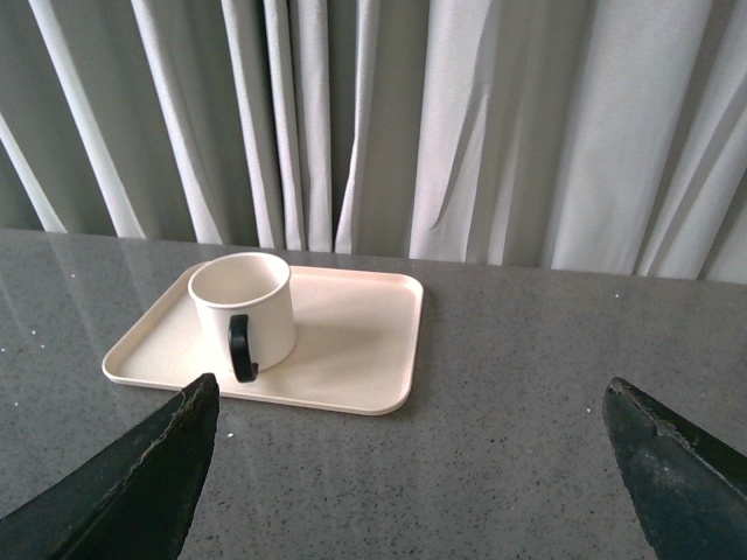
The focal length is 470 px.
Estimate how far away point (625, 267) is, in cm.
58.9
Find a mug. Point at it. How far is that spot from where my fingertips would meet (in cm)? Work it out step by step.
Where the fingertips would meet: pixel (410, 389), depth ~ 10.0 cm
Mug: pixel (239, 291), depth ~ 49.1 cm
Ahead = object depth - fingertip depth = 49.1 - 10.0 = 39.1 cm
Right of the fingertips ~ -14.9 cm
Down from the fingertips ~ -1.6 cm
Total distance = sqrt(ahead**2 + right**2 + down**2) = sqrt(39.1**2 + (-14.9)**2 + (-1.6)**2) = 41.9 cm
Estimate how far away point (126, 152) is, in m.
0.656
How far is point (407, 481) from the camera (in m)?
0.356
